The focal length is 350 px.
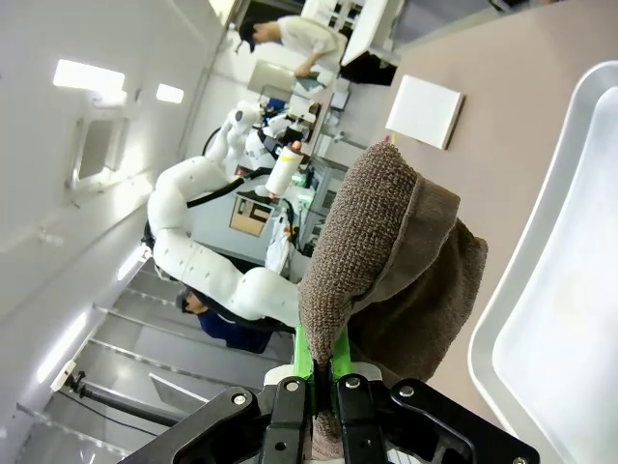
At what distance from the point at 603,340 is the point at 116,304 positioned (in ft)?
14.44

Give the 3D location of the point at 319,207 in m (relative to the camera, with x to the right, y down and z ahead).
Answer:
(0.066, -0.206, 2.292)

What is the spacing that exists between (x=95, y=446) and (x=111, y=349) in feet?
4.12

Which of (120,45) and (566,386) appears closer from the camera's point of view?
(566,386)

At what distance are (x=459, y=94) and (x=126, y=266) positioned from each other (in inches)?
169.49

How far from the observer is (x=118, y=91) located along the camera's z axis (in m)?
2.57

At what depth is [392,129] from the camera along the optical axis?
1.999 ft

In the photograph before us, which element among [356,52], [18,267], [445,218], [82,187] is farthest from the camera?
[82,187]

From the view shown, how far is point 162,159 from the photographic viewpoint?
4.42 metres

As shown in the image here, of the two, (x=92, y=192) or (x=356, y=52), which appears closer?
(x=356, y=52)

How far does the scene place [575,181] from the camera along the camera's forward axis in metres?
0.28

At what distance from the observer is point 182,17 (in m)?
3.20

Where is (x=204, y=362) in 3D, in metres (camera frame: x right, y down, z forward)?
(-1.156, 1.365, 3.620)

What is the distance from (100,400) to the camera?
53.3cm

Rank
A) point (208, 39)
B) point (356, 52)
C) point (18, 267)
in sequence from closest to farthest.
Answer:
1. point (356, 52)
2. point (18, 267)
3. point (208, 39)

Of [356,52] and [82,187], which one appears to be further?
[82,187]

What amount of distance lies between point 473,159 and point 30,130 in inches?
90.21

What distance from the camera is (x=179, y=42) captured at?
342.9 cm

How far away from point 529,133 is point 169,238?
836 millimetres

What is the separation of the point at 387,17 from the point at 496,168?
4.690 feet

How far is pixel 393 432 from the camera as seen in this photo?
0.313 feet

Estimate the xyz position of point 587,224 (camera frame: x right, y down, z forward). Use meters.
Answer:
(0.259, -0.013, 0.255)

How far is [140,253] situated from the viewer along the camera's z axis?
440.1 centimetres
